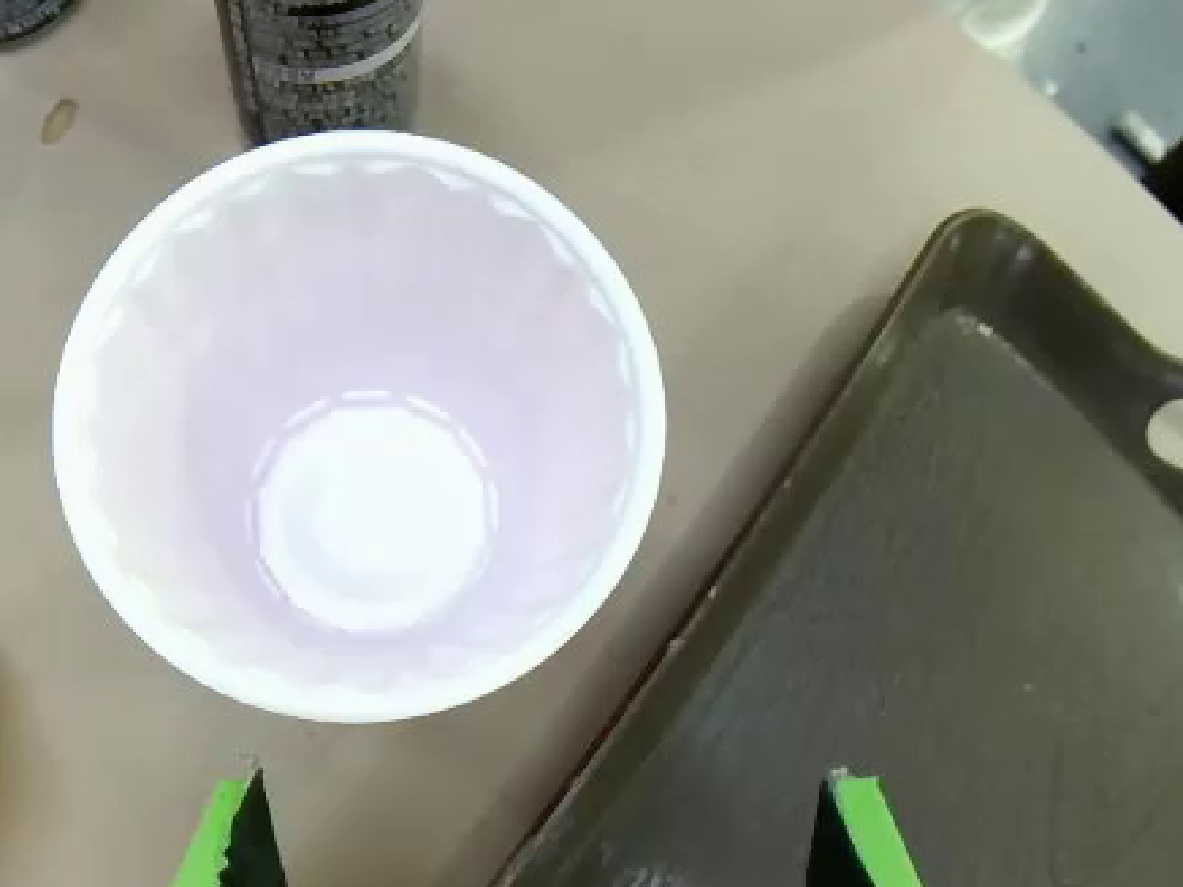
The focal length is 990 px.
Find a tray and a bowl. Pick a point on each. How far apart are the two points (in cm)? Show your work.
Tray: pixel (983, 606), depth: about 26.9 cm
Bowl: pixel (362, 410), depth: about 24.7 cm
Offset in the image plane: about 18.4 cm
Depth offset = 26.9 - 24.7 = 2.2 cm
Total distance = sqrt(offset in the image plane^2 + depth offset^2) = sqrt(18.4^2 + 2.2^2) = 18.5 cm
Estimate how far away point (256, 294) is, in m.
0.180
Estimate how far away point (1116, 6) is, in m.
1.273
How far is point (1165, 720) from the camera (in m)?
0.272
